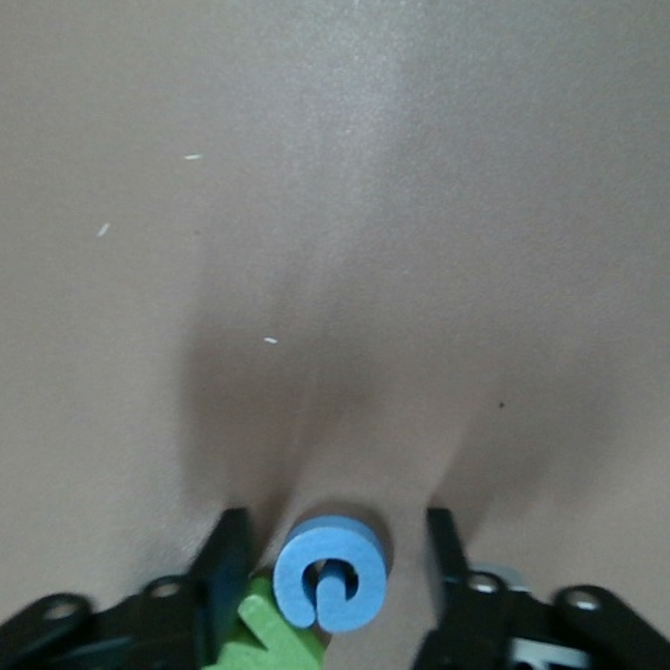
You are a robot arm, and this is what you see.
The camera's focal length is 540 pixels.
Q: How wide does the hand have to open to take the round blue letter near [332, 572] in inches?
A: About 1.2 inches
Q: Depth to the round blue letter near [332, 572], please. Give it in inches.
A: About 5.8 inches
Q: What is the distance between the camera and the green letter near [264, 635] in inches?
A: About 5.9 inches
